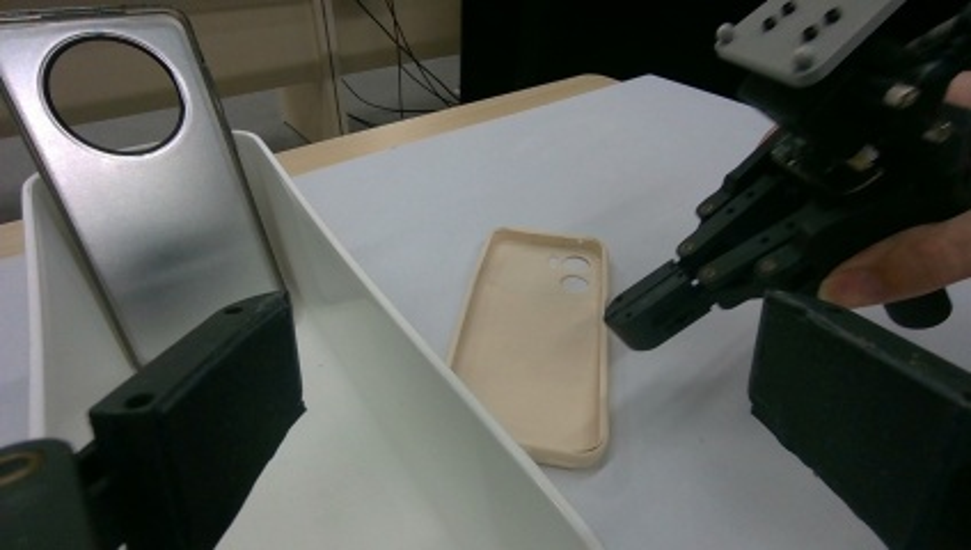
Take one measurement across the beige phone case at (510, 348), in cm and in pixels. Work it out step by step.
Actual size: about 8.9 cm
Endpoints: (449, 349), (607, 347)
Size in the image = sqrt((607 - 449)^2 + (349 - 347)^2) = 158 px
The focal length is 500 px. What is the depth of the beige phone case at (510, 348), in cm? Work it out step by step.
Distance = focal length * actual size / size in the image = 500 * 8.9 / 158 = 28.2 cm
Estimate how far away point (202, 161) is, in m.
0.25
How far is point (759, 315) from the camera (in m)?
0.31
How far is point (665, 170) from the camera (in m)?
0.45
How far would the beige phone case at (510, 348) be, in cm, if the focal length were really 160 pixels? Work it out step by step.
Distance = focal length * actual size / size in the image = 160 * 8.9 / 158 = 9.0 cm
